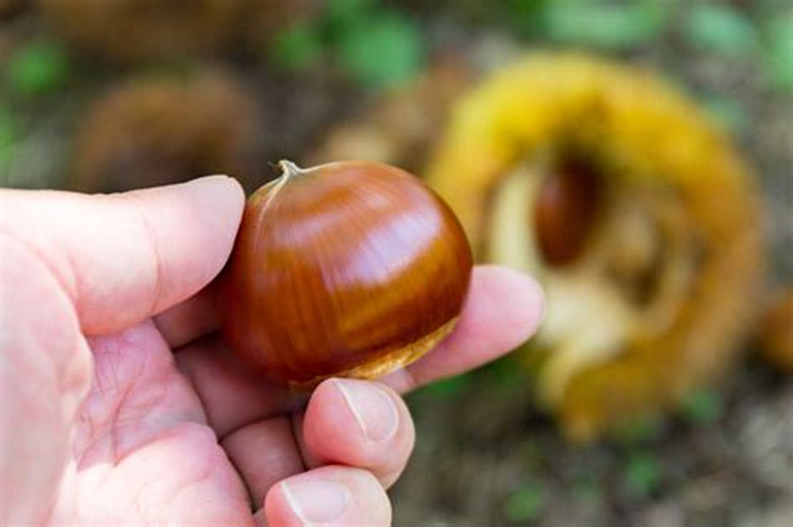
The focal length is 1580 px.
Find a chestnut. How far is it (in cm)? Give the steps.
Position in the image: (343, 275)
Edge pixels: (223, 318), (460, 228)
Size in pixels = √((460 - 223)² + (318 - 228)²) = 254 px
Physical size ≈ 3.7 cm
Depth = focal length × physical size / size in pixels = 1580 × 3.7 / 254 = 23.0 cm
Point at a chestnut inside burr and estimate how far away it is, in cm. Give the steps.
Position in the image: (566, 209)
Edge pixels: (552, 265), (579, 161)
Size in pixels = √((579 - 552)² + (265 - 161)²) = 107 px
Physical size ≈ 2.5 cm
Depth = focal length × physical size / size in pixels = 1580 × 2.5 / 107 = 36.9 cm
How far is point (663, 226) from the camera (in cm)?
35.7
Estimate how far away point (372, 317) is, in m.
0.228
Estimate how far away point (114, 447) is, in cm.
23.7
